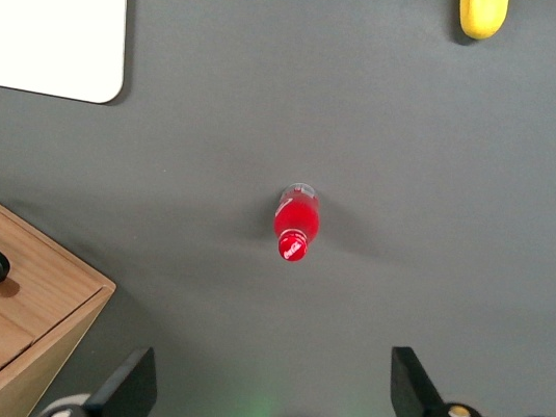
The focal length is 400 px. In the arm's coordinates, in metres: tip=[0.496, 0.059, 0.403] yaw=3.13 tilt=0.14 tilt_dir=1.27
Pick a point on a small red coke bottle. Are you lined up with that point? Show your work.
Small red coke bottle: pixel (296, 214)
Going straight down, the gripper lands at: (299, 178)
Gap right in the picture ≈ 0.001 m
Gap up in the picture ≈ -0.016 m
Picture right, in the arm's axes = (cos(yaw), sin(yaw)) = (cos(3.13), sin(3.13)) = (-1.000, 0.012)
Picture up, in the arm's axes = (-sin(yaw), cos(yaw)) = (-0.012, -1.000)
Move = gap right * picture right + gap up * picture up = 0.001 * (-1.000, 0.012) + (-0.016) * (-0.012, -1.000) = (-0.001, 0.016) m
Goal = tip + move = (0.496, 0.059) + (-0.001, 0.016) = (0.495, 0.075) m
Length of the move = sqrt((-0.001)^2 + 0.016^2) = 0.016 m
Lined up (within 0.02 m)? 0.016 < 0.02, so yes
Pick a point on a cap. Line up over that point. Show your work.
Cap: pixel (292, 243)
Going straight down, the gripper lands at: (299, 178)
Gap right in the picture ≈ -0.002 m
Gap up in the picture ≈ -0.030 m
Picture right, in the arm's axes = (cos(yaw), sin(yaw)) = (cos(3.13), sin(3.13)) = (-1.000, 0.012)
Picture up, in the arm's axes = (-sin(yaw), cos(yaw)) = (-0.012, -1.000)
Move = gap right * picture right + gap up * picture up = -0.002 * (-1.000, 0.012) + (-0.030) * (-0.012, -1.000) = (0.002, 0.030) m
Goal = tip + move = (0.496, 0.059) + (0.002, 0.030) = (0.498, 0.089) m
Length of the move = sqrt(0.002^2 + 0.030^2) = 0.030 m
Lined up before the move (within 0.02 m)? 0.030 >= 0.02, so no
